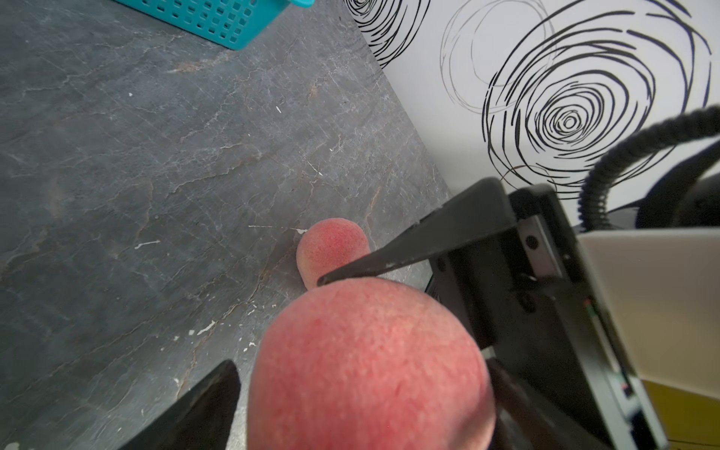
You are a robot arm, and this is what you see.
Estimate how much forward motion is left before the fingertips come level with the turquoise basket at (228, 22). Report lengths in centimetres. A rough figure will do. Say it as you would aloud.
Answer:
twenty-five centimetres
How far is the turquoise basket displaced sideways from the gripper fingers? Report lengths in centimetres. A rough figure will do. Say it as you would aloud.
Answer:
left thirteen centimetres
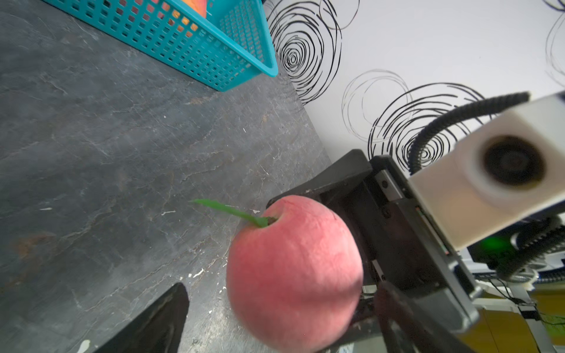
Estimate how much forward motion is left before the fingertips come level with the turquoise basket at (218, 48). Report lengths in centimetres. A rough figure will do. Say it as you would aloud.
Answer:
twenty-five centimetres
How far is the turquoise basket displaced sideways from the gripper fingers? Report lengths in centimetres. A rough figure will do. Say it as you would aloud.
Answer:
left eight centimetres
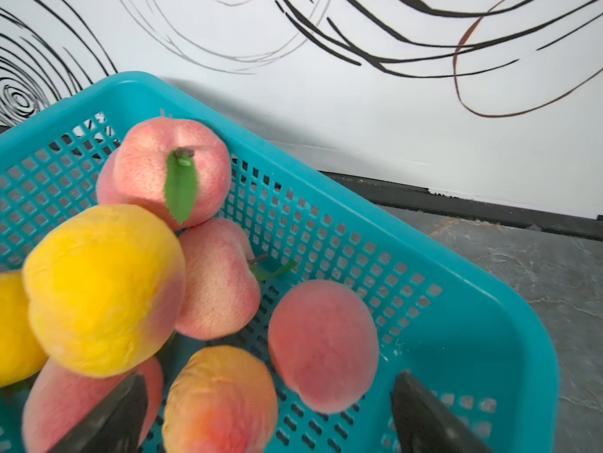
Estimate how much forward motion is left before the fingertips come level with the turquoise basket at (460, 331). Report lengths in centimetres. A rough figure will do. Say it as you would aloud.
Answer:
six centimetres
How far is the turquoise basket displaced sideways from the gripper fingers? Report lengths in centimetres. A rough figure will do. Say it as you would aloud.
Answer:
right eleven centimetres
